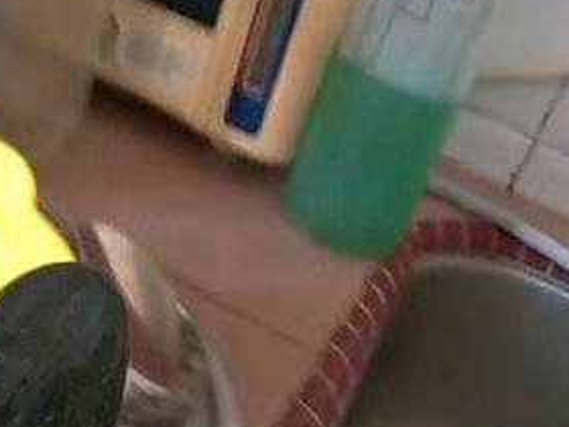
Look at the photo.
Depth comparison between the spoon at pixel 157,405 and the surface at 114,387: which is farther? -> The spoon at pixel 157,405 is the farther one.
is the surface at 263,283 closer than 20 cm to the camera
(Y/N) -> N
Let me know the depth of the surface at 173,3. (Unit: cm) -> 35.9 cm or so.
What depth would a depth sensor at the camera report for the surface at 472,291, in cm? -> 44.1 cm, roughly.
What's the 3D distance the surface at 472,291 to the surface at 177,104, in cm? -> Looks like 18.8 cm.
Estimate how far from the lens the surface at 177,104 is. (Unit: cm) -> About 37.5 cm from the camera.
